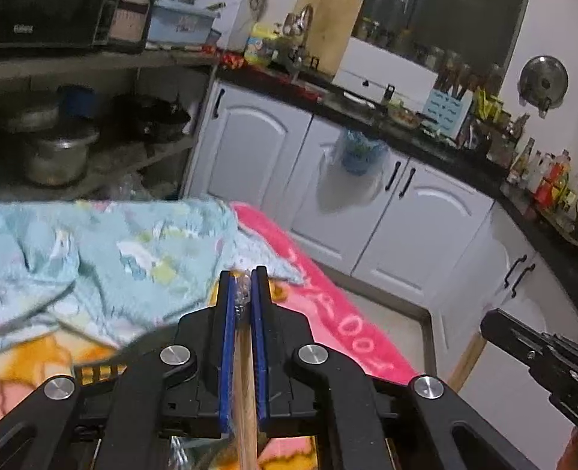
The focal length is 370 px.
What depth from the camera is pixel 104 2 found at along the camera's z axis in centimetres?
61.6

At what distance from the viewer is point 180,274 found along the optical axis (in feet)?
1.671

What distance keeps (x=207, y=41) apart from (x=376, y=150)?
31.76 inches

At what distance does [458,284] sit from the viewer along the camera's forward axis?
1.457 meters

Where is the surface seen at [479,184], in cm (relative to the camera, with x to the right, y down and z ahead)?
(77.6, -18.3, 134.8)

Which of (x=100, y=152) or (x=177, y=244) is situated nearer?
(x=177, y=244)

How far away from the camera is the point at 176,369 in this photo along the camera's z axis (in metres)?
0.075

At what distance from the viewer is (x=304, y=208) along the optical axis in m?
1.561

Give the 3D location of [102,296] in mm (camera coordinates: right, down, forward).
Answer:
(-225, 80, 409)

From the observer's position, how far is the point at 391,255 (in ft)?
5.128

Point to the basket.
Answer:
[100, 372]

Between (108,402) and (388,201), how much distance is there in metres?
1.471

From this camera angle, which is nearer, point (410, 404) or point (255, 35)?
point (410, 404)

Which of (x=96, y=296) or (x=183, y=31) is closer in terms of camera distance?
(x=96, y=296)

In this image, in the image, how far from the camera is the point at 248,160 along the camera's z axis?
1517 millimetres

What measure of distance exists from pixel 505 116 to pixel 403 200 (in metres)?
0.822

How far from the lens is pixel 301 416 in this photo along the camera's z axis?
0.229ft

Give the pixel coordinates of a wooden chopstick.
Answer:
(245, 445)

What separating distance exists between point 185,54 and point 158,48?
0.121 meters
